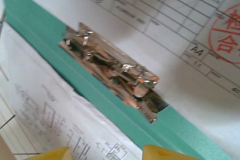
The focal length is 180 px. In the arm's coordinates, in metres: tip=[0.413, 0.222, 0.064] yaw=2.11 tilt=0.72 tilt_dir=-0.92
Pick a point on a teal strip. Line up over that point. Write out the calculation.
Teal strip: pixel (107, 110)
Where the gripper would land: (150, 112)
Gap right in the image ≈ -0.041 m
Gap up in the image ≈ -0.020 m
Image right, in the arm's axes = (cos(yaw), sin(yaw)) = (cos(2.11), sin(2.11)) = (-0.513, 0.858)
Image up, in the arm's axes = (-sin(yaw), cos(yaw)) = (-0.858, -0.513)
Move = gap right * image right + gap up * image up = -0.041 * (-0.513, 0.858) + (-0.020) * (-0.858, -0.513) = (0.038, -0.025) m
New position = tip + move = (0.413, 0.222) + (0.038, -0.025) = (0.451, 0.197) m
Distance to move = sqrt(0.038^2 + (-0.025)^2) = 0.045 m
Already lined up (within 0.02 m)? 0.045 >= 0.02, so no
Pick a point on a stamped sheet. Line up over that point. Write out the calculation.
Stamped sheet: pixel (169, 22)
Where the gripper would land: (150, 112)
Gap right in the image ≈ 0.003 m
Gap up in the image ≈ 0.060 m
Image right, in the arm's axes = (cos(yaw), sin(yaw)) = (cos(2.11), sin(2.11)) = (-0.513, 0.858)
Image up, in the arm's axes = (-sin(yaw), cos(yaw)) = (-0.858, -0.513)
Move = gap right * image right + gap up * image up = 0.003 * (-0.513, 0.858) + 0.060 * (-0.858, -0.513) = (-0.053, -0.028) m
New position = tip + move = (0.413, 0.222) + (-0.053, -0.028) = (0.360, 0.194) m
Distance to move = sqrt((-0.053)^2 + (-0.028)^2) = 0.060 m
Already lined up (within 0.02 m)? 0.060 >= 0.02, so no
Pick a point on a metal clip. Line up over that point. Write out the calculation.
Metal clip: pixel (111, 71)
Where the gripper would land: (150, 112)
Gap right in the image ≈ -0.035 m
Gap up in the image ≈ 0.021 m
Image right, in the arm's axes = (cos(yaw), sin(yaw)) = (cos(2.11), sin(2.11)) = (-0.513, 0.858)
Image up, in the arm's axes = (-sin(yaw), cos(yaw)) = (-0.858, -0.513)
Move = gap right * image right + gap up * image up = -0.035 * (-0.513, 0.858) + 0.021 * (-0.858, -0.513) = (0.000, -0.041) m
New position = tip + move = (0.413, 0.222) + (0.000, -0.041) = (0.413, 0.181) m
Distance to move = sqrt(0.000^2 + (-0.041)^2) = 0.041 m
Already lined up (within 0.02 m)? 0.041 >= 0.02, so no
